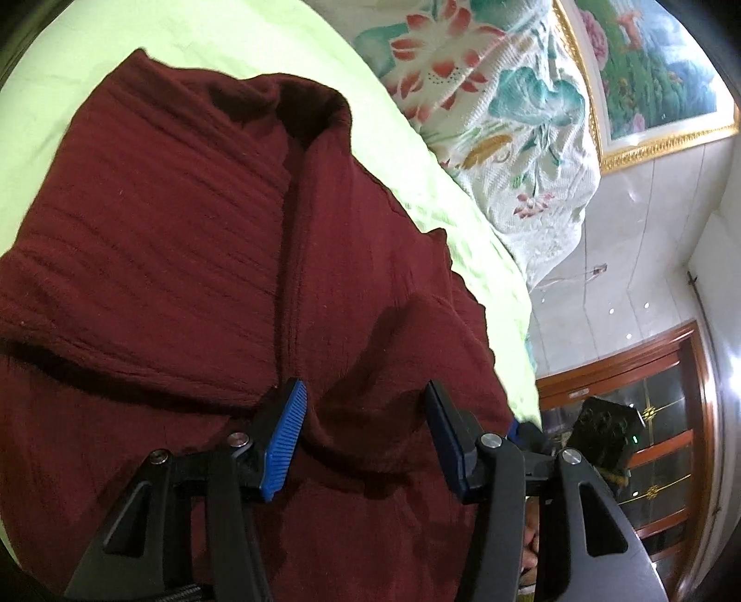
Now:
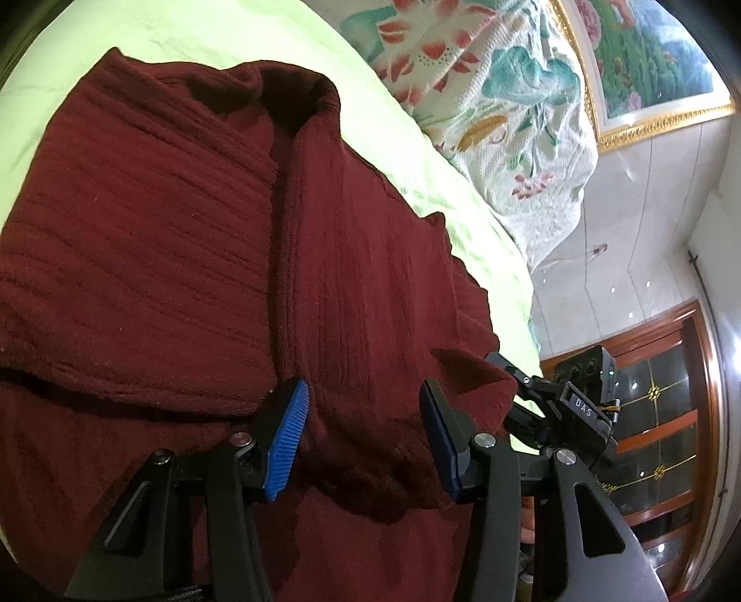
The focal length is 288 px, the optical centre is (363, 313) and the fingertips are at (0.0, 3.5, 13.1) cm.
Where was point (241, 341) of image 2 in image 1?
[248, 338]
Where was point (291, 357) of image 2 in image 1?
[293, 356]
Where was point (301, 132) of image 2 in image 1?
[314, 145]
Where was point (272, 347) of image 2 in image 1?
[276, 346]
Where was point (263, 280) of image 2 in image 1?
[272, 283]
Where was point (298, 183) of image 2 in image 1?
[308, 193]
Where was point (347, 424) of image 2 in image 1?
[344, 426]
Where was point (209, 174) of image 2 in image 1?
[226, 179]
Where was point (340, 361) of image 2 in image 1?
[340, 364]
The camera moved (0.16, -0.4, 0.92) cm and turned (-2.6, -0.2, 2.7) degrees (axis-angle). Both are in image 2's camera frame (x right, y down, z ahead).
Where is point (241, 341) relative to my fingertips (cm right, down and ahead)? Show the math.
Match in image 1: (248, 338)
Lens distortion: small
With the camera's turn undone = (248, 338) rotated by (2.6, 0.2, -2.7) degrees = (251, 330)
Shift in y = 330 - 341 = -11 px
Pixels from centre = 330 - 313 = 17 px
Depth = (focal length * move down - pixels from centre * move ahead) / shift = (288 * (-0.4) - 17 * 0.92) / (-11) = (-115.2 - 15.64) / (-11) = -130.84 / (-11) = 11.9 cm
Right of the camera: about -5.4 cm
Down from the camera: about 1.3 cm
Offset = (right, down, depth) - fingertips = (-5.4, 1.3, 11.9) - (0.0, 3.5, 13.1) = (-5.4, -2.2, -1.2) cm
Between the fingers? no
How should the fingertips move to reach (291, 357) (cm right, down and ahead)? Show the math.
Match in image 1: (293, 356)
Lens distortion: small
With the camera's turn undone = (293, 356) rotated by (2.6, 0.2, -2.7) degrees = (296, 346)
Shift in y = 346 - 357 = -11 px
Pixels from centre = 346 - 313 = 33 px
Depth = (focal length * move down - pixels from centre * move ahead) / shift = (288 * (-0.4) - 33 * 0.92) / (-11) = (-115.2 - 30.36) / (-11) = -145.56 / (-11) = 13.2 cm
Right of the camera = (x - centre x) * depth / focal length = (291 - 363) * 13.2 / 288 = -3.3 cm
Down from the camera = (y - centre y) * depth / focal length = (357 - 313) * 13.2 / 288 = 2.0 cm
Offset = (right, down, depth) - fingertips = (-3.3, 2.0, 13.2) - (0.0, 3.5, 13.1) = (-3.3, -1.5, 0.1) cm
Between the fingers? maybe
